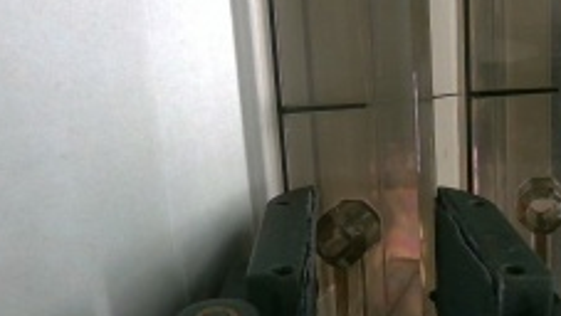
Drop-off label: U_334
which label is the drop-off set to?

The drop-off label is U_334.

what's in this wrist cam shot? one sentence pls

A close-up of two dark gripper fingers in front of shiny, see-through brownish panels with faceted knob-like pieces, next to a plain pale surface on the left.

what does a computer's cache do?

It keeps recently or often used data close at hand so it can be fetched faster.

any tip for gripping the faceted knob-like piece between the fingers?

Center the fingers on it and close slowly with light force, since it looks smooth and could slip.

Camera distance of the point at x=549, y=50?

10.7 cm

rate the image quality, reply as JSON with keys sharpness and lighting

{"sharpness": "soft, low detail", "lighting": "dim on the right, brighter on the pale left side"}

